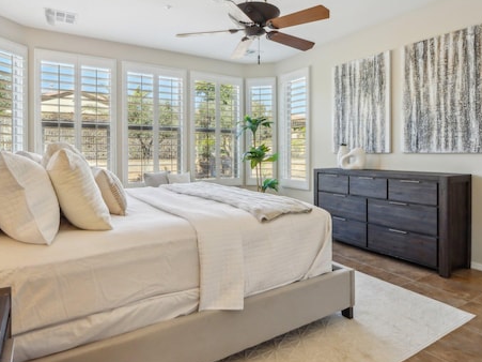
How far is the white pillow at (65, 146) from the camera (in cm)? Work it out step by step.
Endpoints: (43, 163), (84, 155)
Actual size ≈ 24.8 cm
Apparent size = √((84 − 43)² + (163 − 155)²) = 42 px
Focal length ≈ 330 px
Depth = focal length × actual size ÷ apparent size = 330 × 24.8 ÷ 42 = 194.9 cm
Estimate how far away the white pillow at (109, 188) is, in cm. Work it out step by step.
Endpoints: (102, 167), (122, 215)
Actual size ≈ 32.5 cm
Apparent size = √((122 − 102)² + (215 − 167)²) = 52 px
Depth = focal length × actual size ÷ apparent size = 330 × 32.5 ÷ 52 = 206.2 cm
